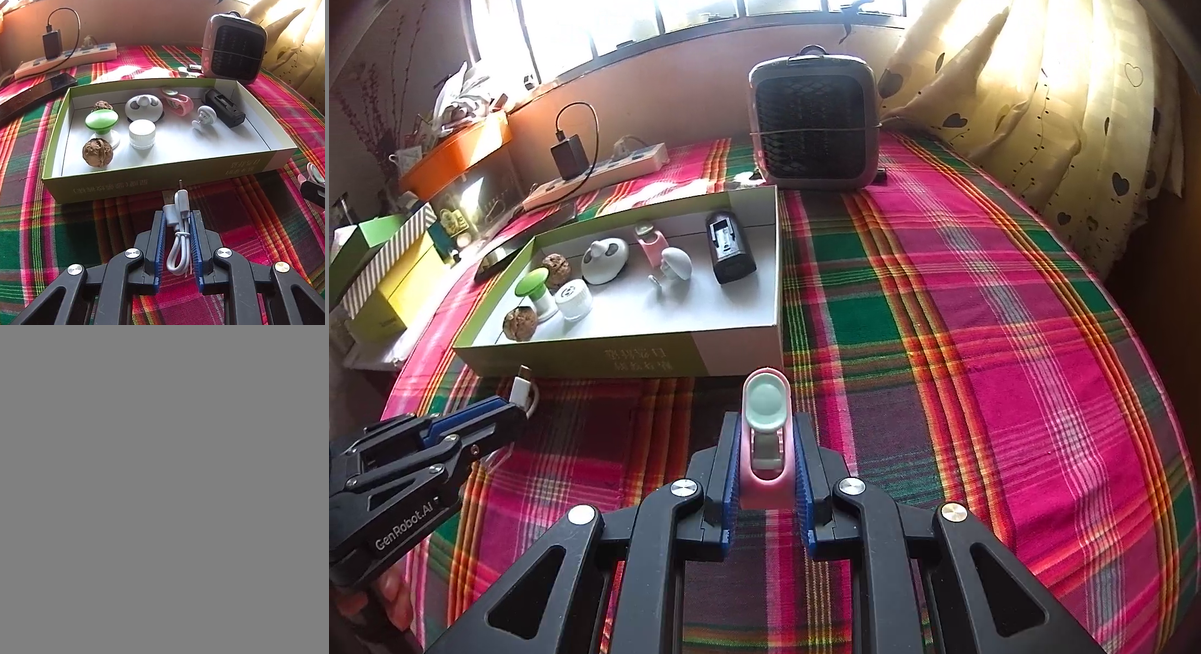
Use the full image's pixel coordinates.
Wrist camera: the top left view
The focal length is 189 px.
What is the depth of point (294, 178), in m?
0.196
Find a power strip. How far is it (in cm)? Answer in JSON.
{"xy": [90, 55], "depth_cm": 33.0}
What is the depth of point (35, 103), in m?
0.220
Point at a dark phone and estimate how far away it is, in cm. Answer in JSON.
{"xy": [34, 97], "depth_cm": 22.2}
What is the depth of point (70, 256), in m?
0.116
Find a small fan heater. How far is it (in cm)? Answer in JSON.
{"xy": [233, 49], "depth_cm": 27.2}
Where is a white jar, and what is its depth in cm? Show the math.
Position in the image: (142, 134)
Edges: (129, 134), (155, 134)
Size in the image = 155 - 129 = 26 px
Physical size ≈ 2.6 cm
Depth = focal length × physical size / size in the image = 189 × 2.6 / 26 = 18.9 cm
